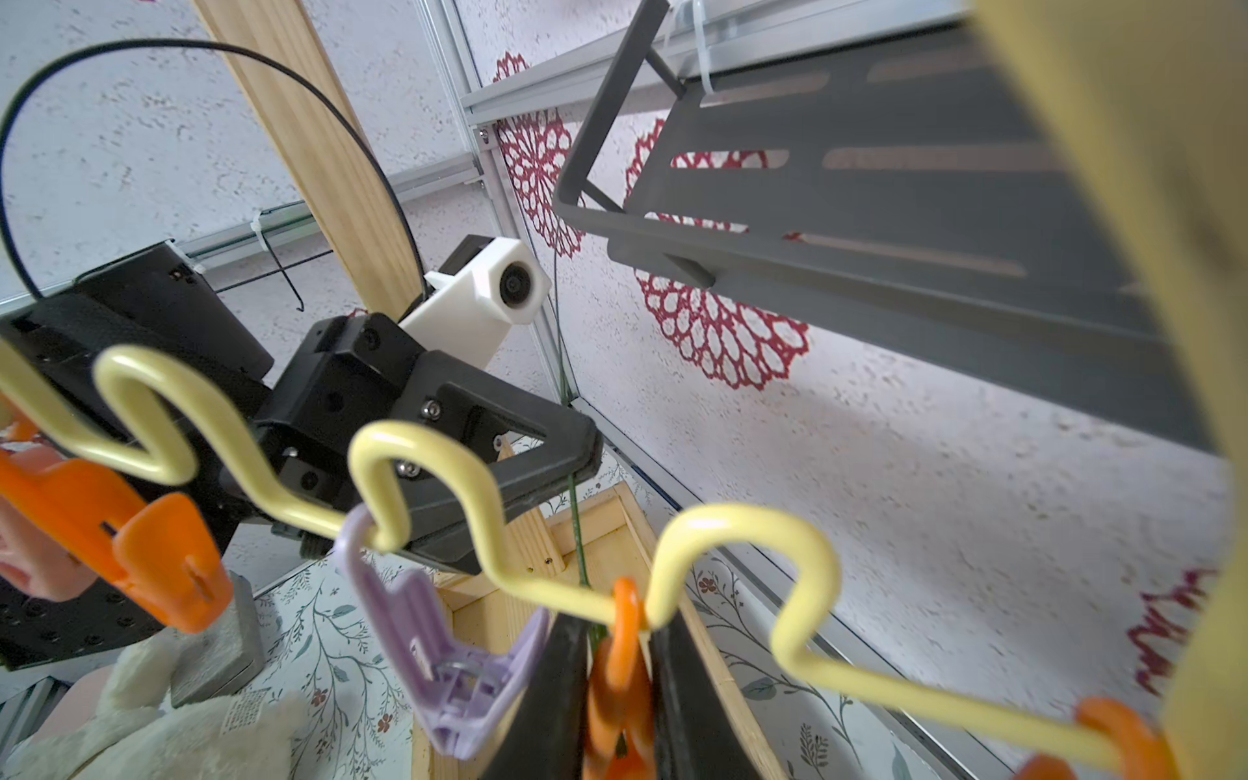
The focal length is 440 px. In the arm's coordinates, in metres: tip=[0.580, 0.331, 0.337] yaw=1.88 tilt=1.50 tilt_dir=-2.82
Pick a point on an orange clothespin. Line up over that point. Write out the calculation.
Orange clothespin: at (617, 710)
Where the gripper would land: (621, 630)
Error right in the image ≈ 0.001 m
Error up in the image ≈ -0.019 m
Image right, in the arm's axes = (cos(yaw), sin(yaw)) = (cos(1.88), sin(1.88)) = (-0.304, 0.953)
Image up, in the arm's axes = (-sin(yaw), cos(yaw)) = (-0.953, -0.304)
Move = error right * image right + error up * image up = 0.001 * (-0.304, 0.953) + (-0.019) * (-0.953, -0.304) = (0.018, 0.007) m
New position = tip + move = (0.580, 0.331) + (0.018, 0.007) = (0.598, 0.338) m
Distance to move = sqrt(0.018^2 + 0.007^2) = 0.019 m
Lined up before moving (within 0.02 m)? 0.019 < 0.02, so yes
